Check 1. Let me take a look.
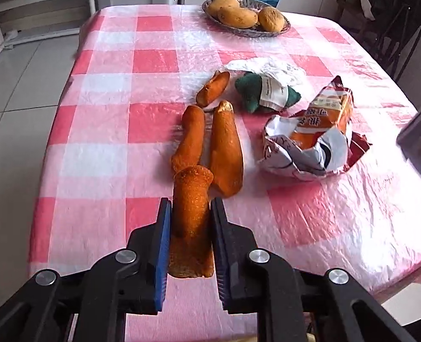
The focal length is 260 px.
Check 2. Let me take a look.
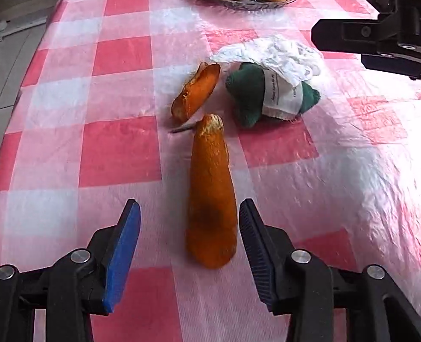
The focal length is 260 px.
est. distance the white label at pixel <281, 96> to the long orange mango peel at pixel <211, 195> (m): 0.09
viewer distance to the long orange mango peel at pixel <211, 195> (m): 0.14
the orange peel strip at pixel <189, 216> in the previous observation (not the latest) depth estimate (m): 0.11
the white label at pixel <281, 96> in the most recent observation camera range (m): 0.17
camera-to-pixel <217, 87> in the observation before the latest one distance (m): 0.26
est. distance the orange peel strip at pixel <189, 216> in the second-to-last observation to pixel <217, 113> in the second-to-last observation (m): 0.14
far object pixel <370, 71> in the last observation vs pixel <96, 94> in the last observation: pixel <370, 71> in the last observation
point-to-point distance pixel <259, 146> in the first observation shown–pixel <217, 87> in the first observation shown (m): 0.08
